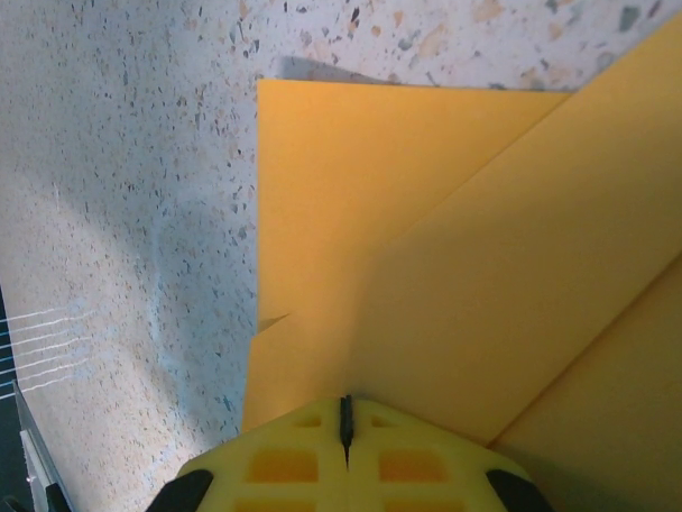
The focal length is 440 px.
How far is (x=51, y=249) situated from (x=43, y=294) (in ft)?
0.228

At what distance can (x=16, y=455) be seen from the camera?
0.626 meters

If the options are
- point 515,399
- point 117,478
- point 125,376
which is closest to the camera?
point 515,399

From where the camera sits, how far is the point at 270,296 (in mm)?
106

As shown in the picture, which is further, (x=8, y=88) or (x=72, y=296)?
(x=8, y=88)

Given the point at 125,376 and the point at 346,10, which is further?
the point at 125,376

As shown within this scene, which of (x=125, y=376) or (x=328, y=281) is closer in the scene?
(x=328, y=281)

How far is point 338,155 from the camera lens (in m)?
0.084

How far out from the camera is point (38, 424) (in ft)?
1.618

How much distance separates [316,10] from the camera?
84 mm

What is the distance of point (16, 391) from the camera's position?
58.7 cm

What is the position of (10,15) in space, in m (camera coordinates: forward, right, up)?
(0.265, -0.199, 0.145)

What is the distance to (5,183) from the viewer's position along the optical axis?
0.384 meters

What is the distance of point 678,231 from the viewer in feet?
0.160

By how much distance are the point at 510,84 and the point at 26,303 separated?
1.558 feet

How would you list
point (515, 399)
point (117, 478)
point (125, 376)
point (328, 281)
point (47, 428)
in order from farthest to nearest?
point (47, 428), point (117, 478), point (125, 376), point (328, 281), point (515, 399)

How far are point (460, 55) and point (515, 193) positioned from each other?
0.074ft

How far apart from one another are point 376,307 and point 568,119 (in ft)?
0.147

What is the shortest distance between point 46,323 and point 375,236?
37.0 cm

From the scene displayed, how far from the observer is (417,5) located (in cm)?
6.9

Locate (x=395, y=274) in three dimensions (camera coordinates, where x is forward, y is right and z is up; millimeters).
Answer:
(79, 10, -3)

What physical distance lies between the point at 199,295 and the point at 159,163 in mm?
46

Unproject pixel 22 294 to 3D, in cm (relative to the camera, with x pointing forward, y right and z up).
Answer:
(41.5, -30.3, -3.7)
